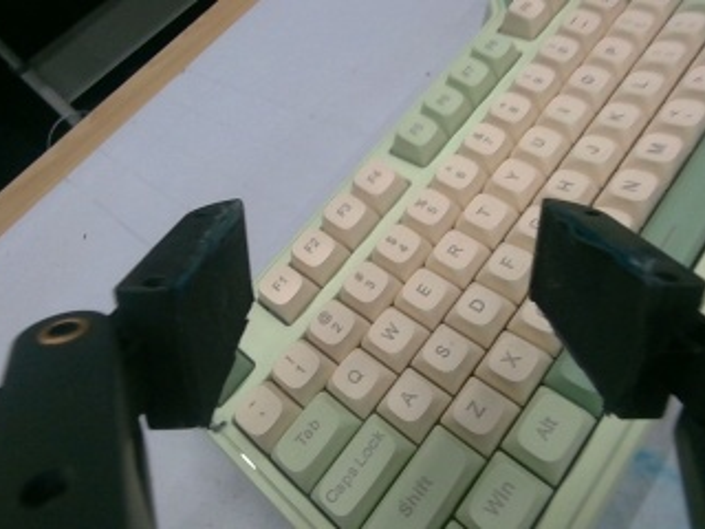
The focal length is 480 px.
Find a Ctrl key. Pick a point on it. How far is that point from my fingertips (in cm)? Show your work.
Where the fingertips would meet: at (389, 244), depth ≈ 10.8 cm
Ctrl key: at (360, 477), depth ≈ 14.1 cm
Forward = object depth − fingertip depth = 14.1 − 10.8 = 3.3 cm
Right of the fingertips ≈ -0.7 cm
Down from the fingertips ≈ 6.7 cm
Distance = √(forward² + right² + down²) = √(3.3² + (-0.7)² + 6.7²) = 7.5 cm
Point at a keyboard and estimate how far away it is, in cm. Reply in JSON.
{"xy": [410, 415], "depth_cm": 14.6}
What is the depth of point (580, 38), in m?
0.205
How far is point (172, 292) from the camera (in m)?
0.073
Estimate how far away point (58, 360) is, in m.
0.067
